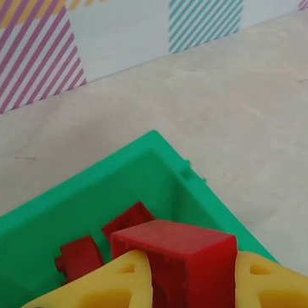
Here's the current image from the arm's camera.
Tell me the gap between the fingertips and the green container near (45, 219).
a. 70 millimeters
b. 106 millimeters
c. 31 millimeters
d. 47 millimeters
b
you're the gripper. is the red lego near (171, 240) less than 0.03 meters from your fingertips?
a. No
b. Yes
b
